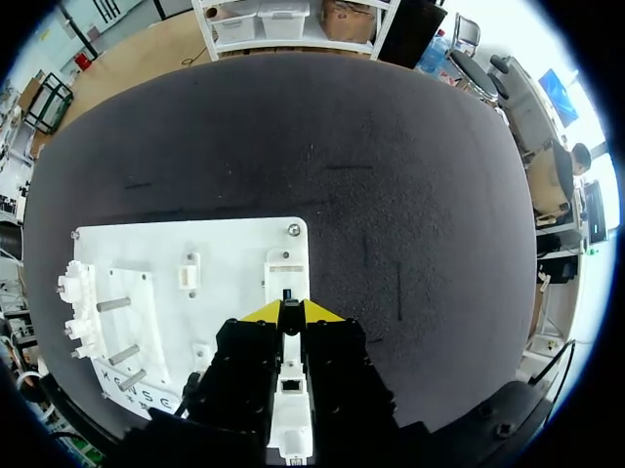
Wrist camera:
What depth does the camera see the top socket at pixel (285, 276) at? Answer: Around 13.4 cm
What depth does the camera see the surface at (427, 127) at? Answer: Around 19.2 cm
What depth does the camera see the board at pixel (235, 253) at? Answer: Around 15.4 cm
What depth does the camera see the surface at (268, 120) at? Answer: Around 18.0 cm
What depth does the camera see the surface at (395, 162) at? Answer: Around 18.2 cm
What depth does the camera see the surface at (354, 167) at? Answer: Around 17.8 cm
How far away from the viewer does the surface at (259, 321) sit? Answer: Around 8.0 cm
